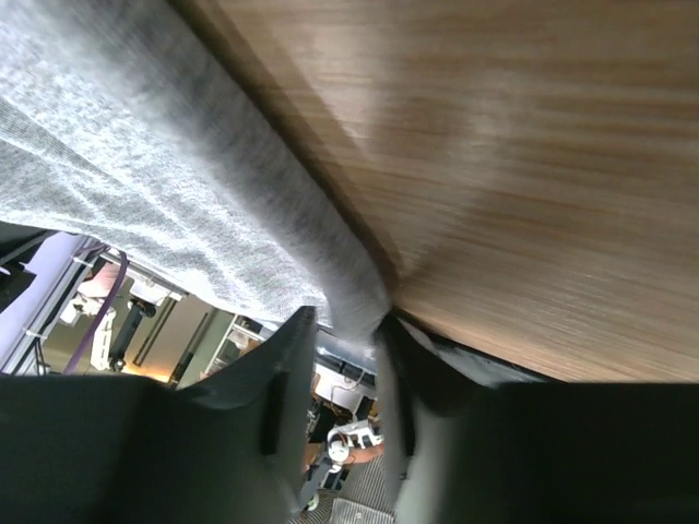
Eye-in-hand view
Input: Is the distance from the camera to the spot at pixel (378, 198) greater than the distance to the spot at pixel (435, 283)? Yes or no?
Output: no
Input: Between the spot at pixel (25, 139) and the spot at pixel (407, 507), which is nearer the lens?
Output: spot at pixel (407, 507)
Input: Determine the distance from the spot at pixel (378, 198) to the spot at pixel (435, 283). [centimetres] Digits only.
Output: 4.1
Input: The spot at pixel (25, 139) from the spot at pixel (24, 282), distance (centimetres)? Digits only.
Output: 42.7
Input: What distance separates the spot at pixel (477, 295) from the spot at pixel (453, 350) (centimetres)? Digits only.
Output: 8.1
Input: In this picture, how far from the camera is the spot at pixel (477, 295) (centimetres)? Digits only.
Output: 10.4
